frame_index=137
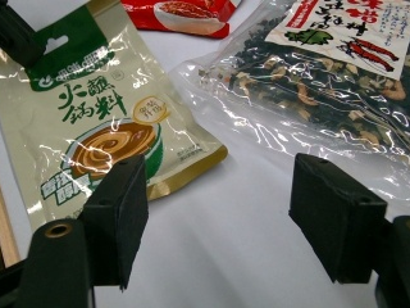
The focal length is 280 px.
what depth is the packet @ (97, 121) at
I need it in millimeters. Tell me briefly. Close to 197 mm.
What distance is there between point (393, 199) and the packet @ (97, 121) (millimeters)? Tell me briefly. 197 mm or so.
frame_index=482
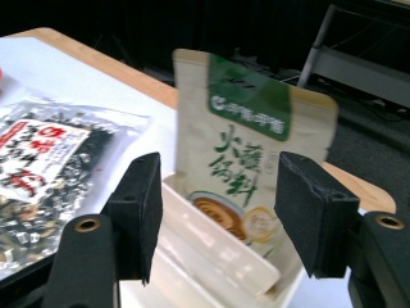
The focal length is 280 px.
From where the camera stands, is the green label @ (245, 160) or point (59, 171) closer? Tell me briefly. The green label @ (245, 160) is nearer.
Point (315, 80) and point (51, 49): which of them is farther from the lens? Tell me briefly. Point (315, 80), by depth.
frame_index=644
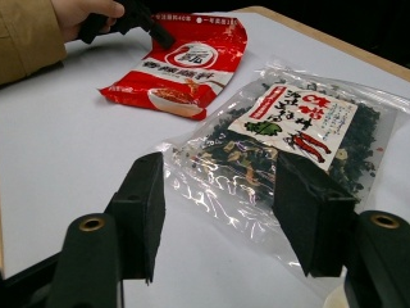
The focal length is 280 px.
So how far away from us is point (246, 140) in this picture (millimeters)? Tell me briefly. 268 mm or so.
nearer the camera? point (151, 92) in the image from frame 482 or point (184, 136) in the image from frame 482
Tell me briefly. Closer: point (184, 136) in the image from frame 482
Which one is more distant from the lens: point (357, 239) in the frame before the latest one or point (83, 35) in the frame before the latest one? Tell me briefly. Point (83, 35) in the frame before the latest one, by depth.
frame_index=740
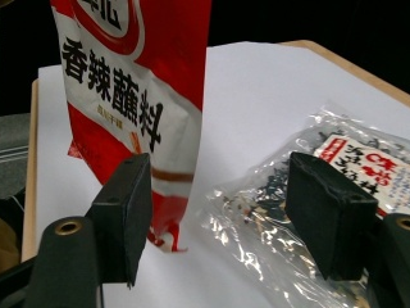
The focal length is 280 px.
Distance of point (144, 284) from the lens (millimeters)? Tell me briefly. Roughly 211 mm from the viewpoint.
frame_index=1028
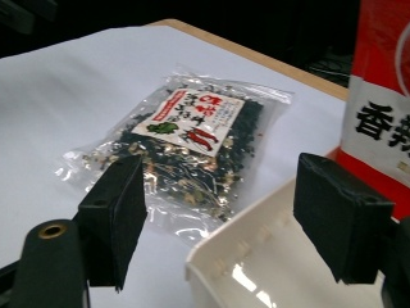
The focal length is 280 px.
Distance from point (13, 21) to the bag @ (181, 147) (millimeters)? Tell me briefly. Somewhere around 230 mm.
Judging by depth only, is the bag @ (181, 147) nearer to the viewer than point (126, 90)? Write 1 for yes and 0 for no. 1
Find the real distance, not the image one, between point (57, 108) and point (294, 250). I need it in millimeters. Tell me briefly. Looks like 353 mm.
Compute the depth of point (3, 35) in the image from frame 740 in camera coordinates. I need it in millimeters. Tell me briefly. 1032 mm from the camera.
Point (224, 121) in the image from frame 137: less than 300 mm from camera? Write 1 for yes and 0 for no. 1
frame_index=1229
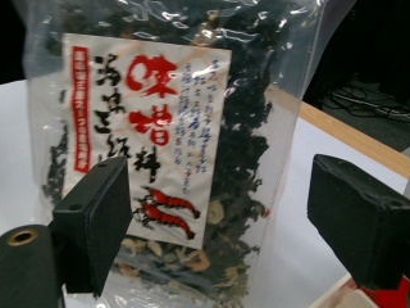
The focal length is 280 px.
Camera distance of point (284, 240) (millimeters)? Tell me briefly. The camera is 268 mm from point (284, 240).
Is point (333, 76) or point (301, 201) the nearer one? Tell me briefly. Point (301, 201) sits closer.
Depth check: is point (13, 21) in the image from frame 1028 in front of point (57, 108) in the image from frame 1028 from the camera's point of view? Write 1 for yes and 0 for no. 1
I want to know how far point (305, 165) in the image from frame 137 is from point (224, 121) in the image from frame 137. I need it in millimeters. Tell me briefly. Estimated: 113 mm.
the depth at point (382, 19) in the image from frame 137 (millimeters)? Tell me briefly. Approximately 240 mm.
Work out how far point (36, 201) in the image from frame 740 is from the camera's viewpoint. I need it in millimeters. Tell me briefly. 266 mm or so.
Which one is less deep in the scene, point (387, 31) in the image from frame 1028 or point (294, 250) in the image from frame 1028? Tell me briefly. point (387, 31) in the image from frame 1028
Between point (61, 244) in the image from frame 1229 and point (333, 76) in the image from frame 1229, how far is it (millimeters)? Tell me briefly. About 1916 mm, straight-line.
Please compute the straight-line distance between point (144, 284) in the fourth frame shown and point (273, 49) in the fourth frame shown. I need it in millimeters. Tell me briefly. The distance is about 499 mm.
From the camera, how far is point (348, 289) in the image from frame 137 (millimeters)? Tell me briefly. Point (348, 289) in the image from frame 137 sits about 142 mm away.
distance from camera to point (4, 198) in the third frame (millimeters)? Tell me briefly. Close to 255 mm.
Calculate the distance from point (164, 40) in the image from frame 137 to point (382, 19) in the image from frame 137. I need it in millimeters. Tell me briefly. 193 mm or so.
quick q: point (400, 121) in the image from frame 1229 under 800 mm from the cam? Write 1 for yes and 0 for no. 0
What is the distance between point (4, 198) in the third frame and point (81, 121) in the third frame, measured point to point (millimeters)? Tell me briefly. I get 121 mm.
